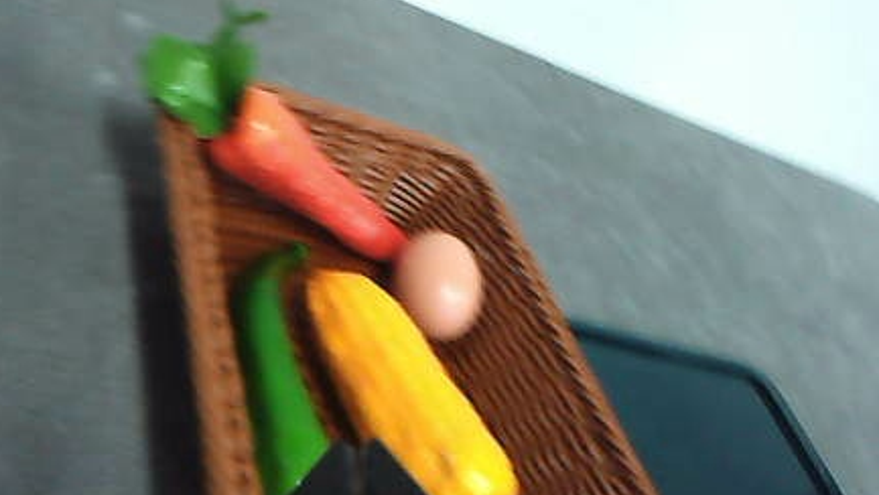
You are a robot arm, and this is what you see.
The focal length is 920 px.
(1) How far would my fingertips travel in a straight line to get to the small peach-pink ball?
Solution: roughly 322mm
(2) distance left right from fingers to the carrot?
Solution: left by 27mm
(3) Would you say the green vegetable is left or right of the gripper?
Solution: left
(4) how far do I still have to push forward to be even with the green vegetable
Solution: roughly 200mm
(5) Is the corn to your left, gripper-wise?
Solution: no
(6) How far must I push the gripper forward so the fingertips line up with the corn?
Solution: roughly 209mm
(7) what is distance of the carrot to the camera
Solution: roughly 431mm
